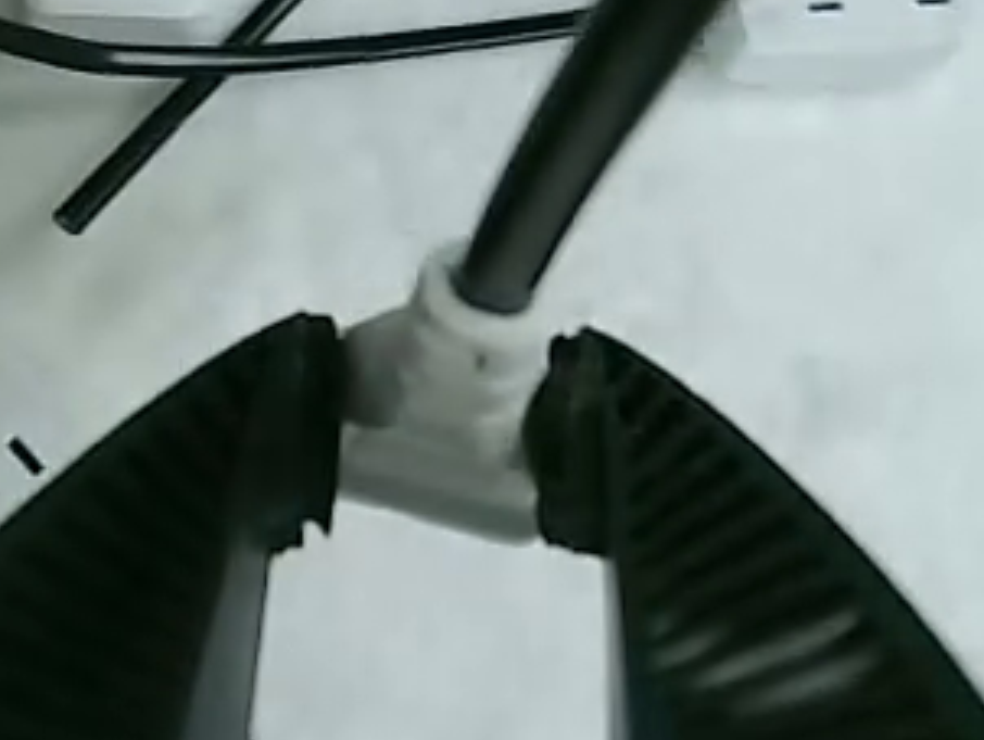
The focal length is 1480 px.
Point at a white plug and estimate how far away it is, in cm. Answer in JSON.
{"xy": [441, 444], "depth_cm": 12.6}
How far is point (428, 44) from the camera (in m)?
0.27
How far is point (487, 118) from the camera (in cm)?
27.4
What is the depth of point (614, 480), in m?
0.11
